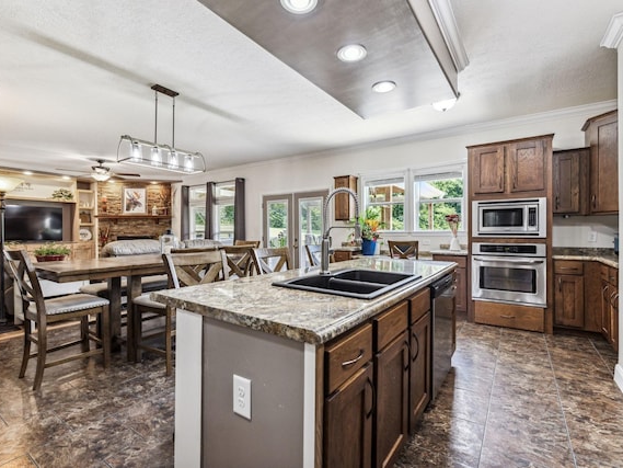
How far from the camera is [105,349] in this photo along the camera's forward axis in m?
2.67

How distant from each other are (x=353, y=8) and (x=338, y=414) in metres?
1.74

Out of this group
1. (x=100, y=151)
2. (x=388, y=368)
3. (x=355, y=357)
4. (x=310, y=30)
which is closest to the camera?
(x=355, y=357)

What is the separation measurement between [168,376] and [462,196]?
437 centimetres

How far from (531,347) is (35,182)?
10450 mm

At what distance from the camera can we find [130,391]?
230 centimetres

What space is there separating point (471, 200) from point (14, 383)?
4702mm

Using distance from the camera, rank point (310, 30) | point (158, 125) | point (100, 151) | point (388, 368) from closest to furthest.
point (388, 368) < point (310, 30) < point (158, 125) < point (100, 151)

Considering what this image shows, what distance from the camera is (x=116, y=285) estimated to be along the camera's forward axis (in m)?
2.96

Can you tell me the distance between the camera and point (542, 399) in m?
2.17

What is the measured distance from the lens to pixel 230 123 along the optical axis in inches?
177

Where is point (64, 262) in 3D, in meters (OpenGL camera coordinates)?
(-2.44, -0.28, -3.23)

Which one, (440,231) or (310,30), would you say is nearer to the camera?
(310,30)

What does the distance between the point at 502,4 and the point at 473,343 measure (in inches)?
113

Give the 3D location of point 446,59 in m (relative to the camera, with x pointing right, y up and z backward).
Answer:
(0.98, 1.27, -2.33)

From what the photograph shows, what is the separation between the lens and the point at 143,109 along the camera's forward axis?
396 centimetres

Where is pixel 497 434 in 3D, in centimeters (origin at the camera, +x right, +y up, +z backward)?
(106, -114, -182)

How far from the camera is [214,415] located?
1.22 m

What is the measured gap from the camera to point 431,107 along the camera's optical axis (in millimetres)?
3908

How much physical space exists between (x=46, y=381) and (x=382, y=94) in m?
3.38

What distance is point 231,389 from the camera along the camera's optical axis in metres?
1.16

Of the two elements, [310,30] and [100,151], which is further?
[100,151]

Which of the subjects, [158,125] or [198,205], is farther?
[198,205]
